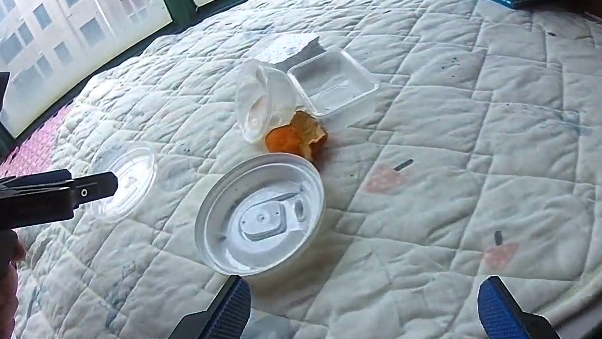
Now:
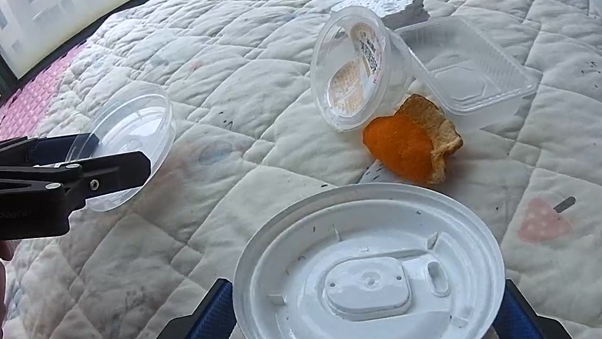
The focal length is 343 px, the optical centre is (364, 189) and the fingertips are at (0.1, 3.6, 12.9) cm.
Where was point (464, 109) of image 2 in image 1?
[330, 114]
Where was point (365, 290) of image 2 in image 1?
[260, 222]
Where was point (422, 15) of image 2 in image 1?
[318, 52]
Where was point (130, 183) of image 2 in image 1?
[107, 192]
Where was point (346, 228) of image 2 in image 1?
[253, 187]
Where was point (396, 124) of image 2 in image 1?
[280, 131]
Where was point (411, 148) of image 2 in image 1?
[288, 144]
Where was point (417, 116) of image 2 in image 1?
[300, 124]
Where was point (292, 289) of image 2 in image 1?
[227, 229]
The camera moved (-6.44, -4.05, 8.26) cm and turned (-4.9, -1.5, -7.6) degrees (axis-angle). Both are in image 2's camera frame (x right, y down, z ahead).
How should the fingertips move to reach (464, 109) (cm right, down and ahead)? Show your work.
In image 1: (330, 114)
Lens distortion: small
Corrected for the turn = (330, 114) rotated by (4.9, 1.5, 7.6) degrees = (351, 79)
Disparity in x = 351 - 464 = -113 px
Pixels from centre = 351 - 364 = -13 px
Depth = (focal length * move right - pixels from centre * move ahead) / disparity = (343 * (-6.44) - (-13) * 8.26) / (-113) = (-2208.92 - (-107.38)) / (-113) = -2101.54 / (-113) = 18.6 cm
Right of the camera ~ 5.7 cm
Down from the camera ~ -4.6 cm
From the fingertips = (right, down, depth) - fingertips = (5.7, -4.6, 18.6) - (0.1, 3.6, 12.9) = (5.6, -8.2, 5.7) cm
Is that point where the fingertips would close? no
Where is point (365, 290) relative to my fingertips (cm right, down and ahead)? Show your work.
In image 1: (260, 222)
Lens distortion: small
Corrected for the turn = (260, 222) rotated by (4.9, 1.5, 7.6) degrees = (269, 179)
Disparity in y = 179 - 290 = -111 px
Pixels from centre = 179 - 189 = -10 px
Depth = (focal length * move down - pixels from centre * move ahead) / disparity = (343 * (-4.05) - (-10) * 8.26) / (-111) = (-1389.15 - (-82.6)) / (-111) = -1306.55 / (-111) = 11.8 cm
Right of the camera = (x - centre x) * depth / focal length = (365 - 364) * 11.8 / 343 = 0.0 cm
Down from the camera = (y - centre y) * depth / focal length = (290 - 189) * 11.8 / 343 = 3.5 cm
From the fingertips = (right, down, depth) - fingertips = (0.0, 3.5, 11.8) - (0.1, 3.6, 12.9) = (-0.1, -0.1, -1.1) cm
Is that point where the fingertips would close? yes
